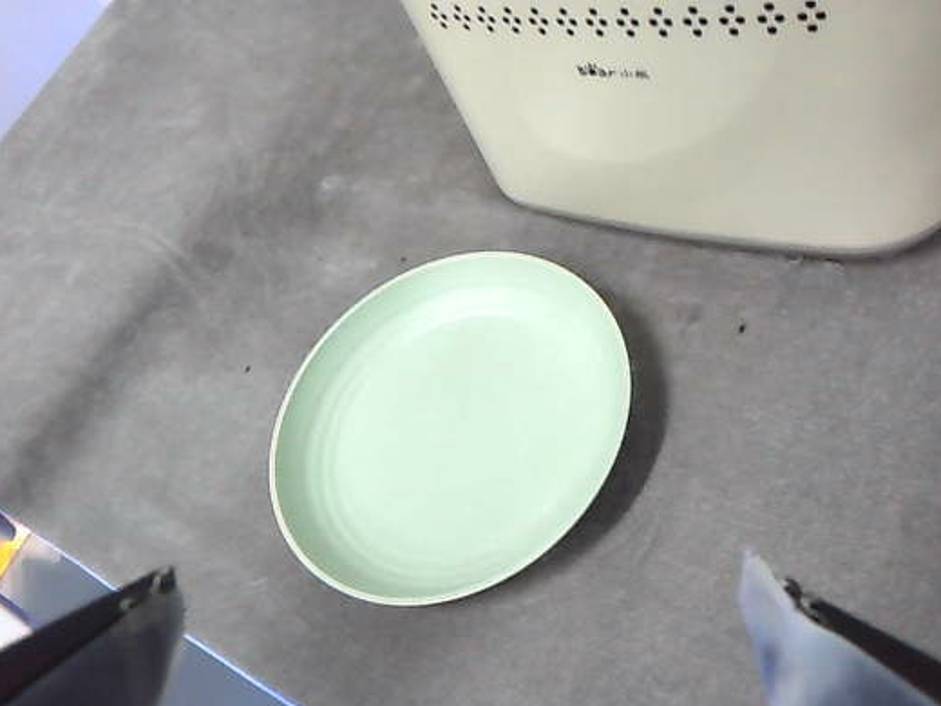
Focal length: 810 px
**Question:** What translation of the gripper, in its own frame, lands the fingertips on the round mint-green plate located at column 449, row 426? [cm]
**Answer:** left: 1.0 / down: 7.9 / forward: 28.3

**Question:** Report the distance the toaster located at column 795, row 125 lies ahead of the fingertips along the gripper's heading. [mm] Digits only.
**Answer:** 219

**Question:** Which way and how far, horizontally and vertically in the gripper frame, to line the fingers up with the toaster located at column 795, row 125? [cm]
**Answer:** right: 12.4 / up: 6.8

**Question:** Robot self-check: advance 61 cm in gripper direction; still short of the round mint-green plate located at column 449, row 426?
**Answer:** No.

